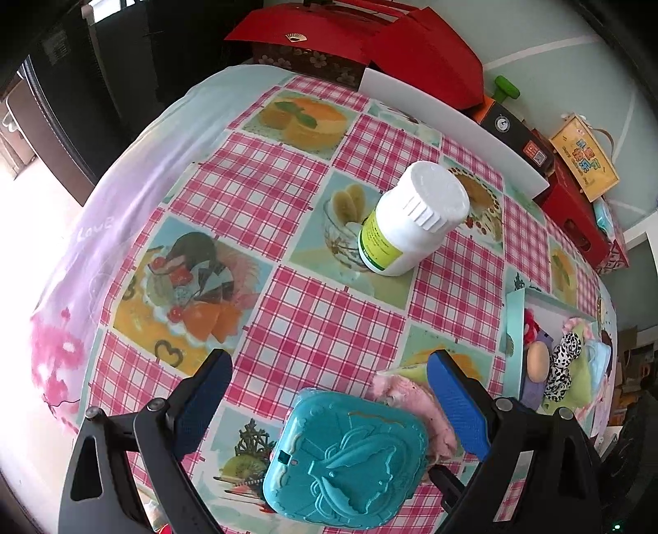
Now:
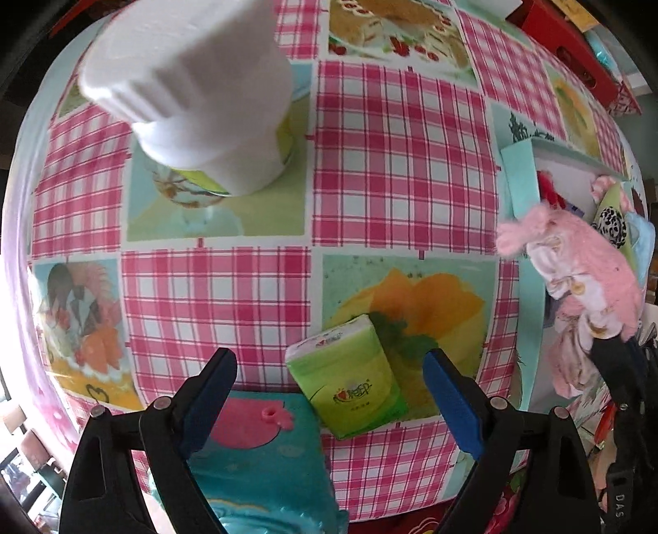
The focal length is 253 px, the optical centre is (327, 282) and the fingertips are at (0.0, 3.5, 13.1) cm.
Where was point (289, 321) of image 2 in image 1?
[383, 355]
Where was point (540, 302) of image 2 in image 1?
[517, 387]
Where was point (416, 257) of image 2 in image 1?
[453, 341]
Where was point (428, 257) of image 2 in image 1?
[459, 343]
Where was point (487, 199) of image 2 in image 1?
[493, 320]
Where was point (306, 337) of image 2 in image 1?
[389, 368]
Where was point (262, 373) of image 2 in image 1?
[350, 385]
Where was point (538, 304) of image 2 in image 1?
[514, 391]
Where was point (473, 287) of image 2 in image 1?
[478, 368]
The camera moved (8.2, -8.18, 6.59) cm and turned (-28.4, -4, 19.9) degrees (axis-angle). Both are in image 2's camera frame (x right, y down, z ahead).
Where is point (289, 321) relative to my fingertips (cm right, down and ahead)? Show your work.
In image 1: (383, 355)
Lens distortion: small
With the camera's turn undone = (383, 355) rotated by (28.4, 4, -19.9) degrees = (402, 202)
Shift in y = 202 - 321 = -119 px
Pixels from centre = 202 - 282 = -80 px
Depth = (focal length * move down - pixels from centre * move ahead) / shift = (253 * (-8.18) - (-80) * 6.59) / (-119) = (-2069.54 - (-527.2)) / (-119) = -1542.34 / (-119) = 13.0 cm
Right of the camera = (x - centre x) * depth / focal length = (289 - 327) * 13.0 / 253 = -2.0 cm
Down from the camera = (y - centre y) * depth / focal length = (321 - 282) * 13.0 / 253 = 2.0 cm
Offset = (right, down, depth) - fingertips = (-2.0, 2.0, 13.0) - (0.0, 3.5, 13.1) = (-2.0, -1.5, -0.1) cm
Between the fingers? maybe
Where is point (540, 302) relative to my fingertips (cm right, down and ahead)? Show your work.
In image 1: (517, 387)
Lens distortion: too large to triangulate
Estimated depth ≈ 13.8 cm
Right of the camera ≈ 15.9 cm
Down from the camera ≈ 1.5 cm
Offset = (right, down, depth) - fingertips = (15.9, 1.5, 13.8) - (0.0, 3.5, 13.1) = (15.9, -2.0, 0.7) cm
Between the fingers? no
